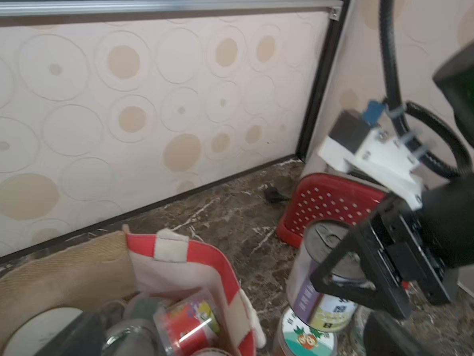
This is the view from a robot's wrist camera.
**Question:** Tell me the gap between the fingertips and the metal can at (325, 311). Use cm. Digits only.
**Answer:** 21.2

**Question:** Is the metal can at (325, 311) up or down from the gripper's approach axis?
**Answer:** down

